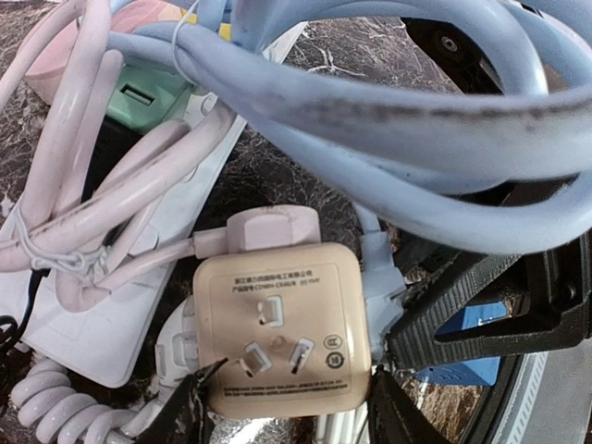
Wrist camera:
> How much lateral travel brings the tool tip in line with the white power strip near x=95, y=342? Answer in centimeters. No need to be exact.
Left by 8 centimeters.
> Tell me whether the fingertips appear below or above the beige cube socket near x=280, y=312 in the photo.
Below.
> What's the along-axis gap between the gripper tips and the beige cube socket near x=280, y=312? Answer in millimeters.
About 14 millimeters.
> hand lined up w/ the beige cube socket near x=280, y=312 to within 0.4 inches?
No.
